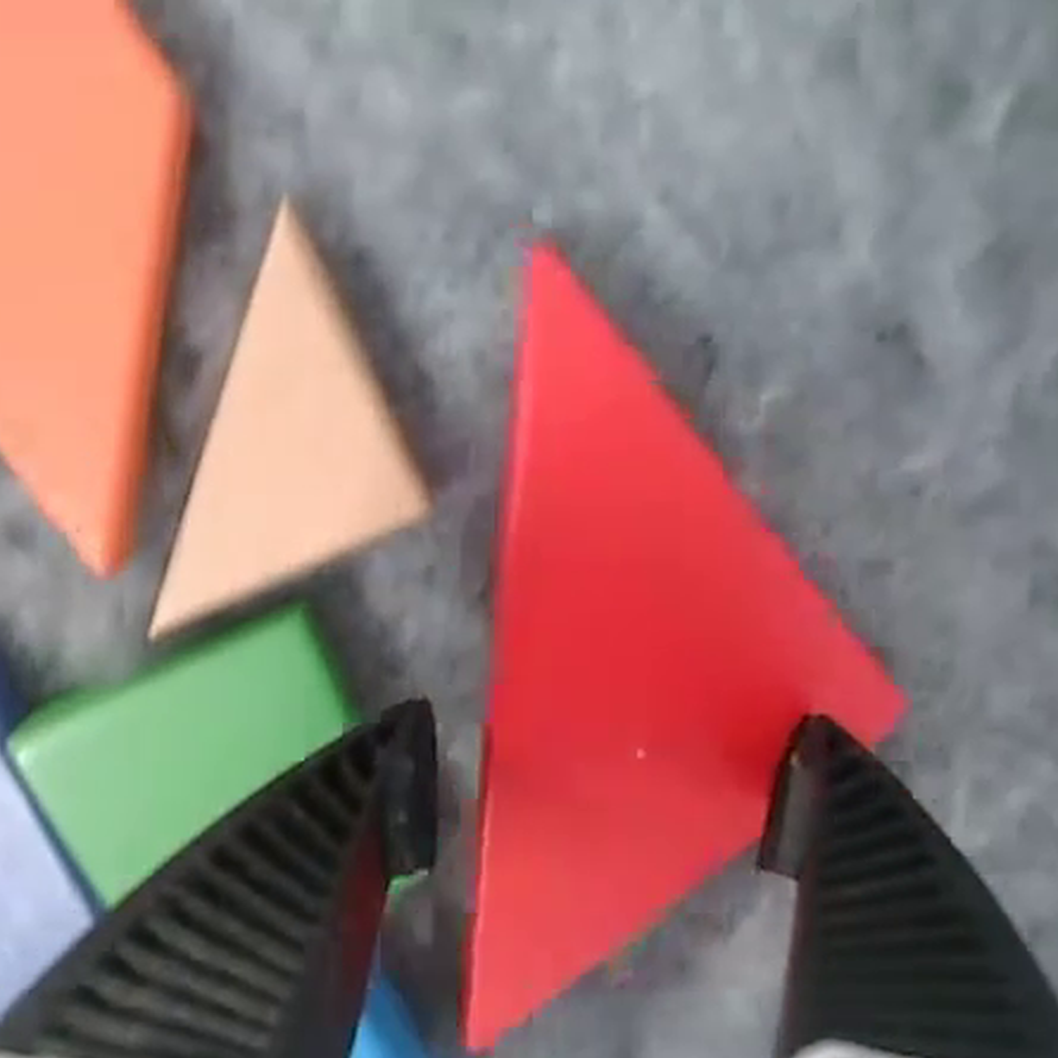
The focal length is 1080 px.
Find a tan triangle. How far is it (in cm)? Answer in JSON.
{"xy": [307, 476], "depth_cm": 11.4}
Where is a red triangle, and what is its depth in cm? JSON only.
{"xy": [666, 643], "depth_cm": 11.6}
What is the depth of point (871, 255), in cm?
11.6
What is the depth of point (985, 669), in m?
0.13
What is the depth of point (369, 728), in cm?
11.0
